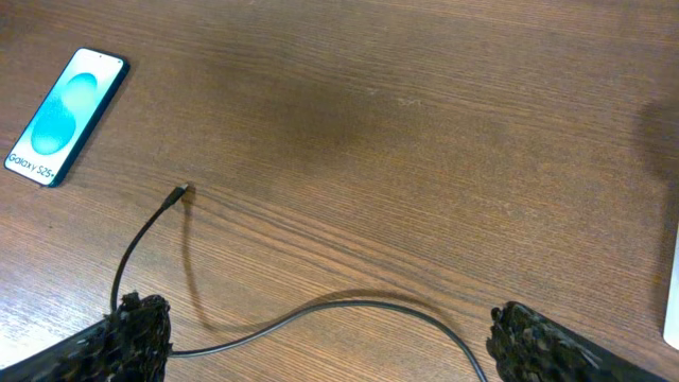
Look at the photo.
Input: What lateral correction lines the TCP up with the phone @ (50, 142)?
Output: Left: 307 millimeters.
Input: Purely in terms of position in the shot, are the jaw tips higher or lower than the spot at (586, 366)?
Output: Higher.
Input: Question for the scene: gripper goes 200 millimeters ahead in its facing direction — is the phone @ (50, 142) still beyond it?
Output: Yes.
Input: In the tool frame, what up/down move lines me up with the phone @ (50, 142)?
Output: Down: 34 millimeters.
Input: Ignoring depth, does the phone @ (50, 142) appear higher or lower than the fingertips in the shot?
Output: Higher.
